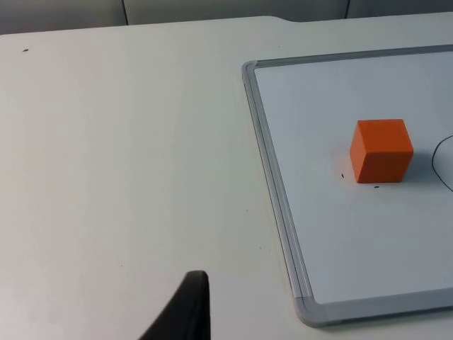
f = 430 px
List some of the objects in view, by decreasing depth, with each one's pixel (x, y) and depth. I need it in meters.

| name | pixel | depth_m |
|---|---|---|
| orange cube | [381, 151] | 0.439 |
| whiteboard with gray frame | [352, 251] | 0.427 |

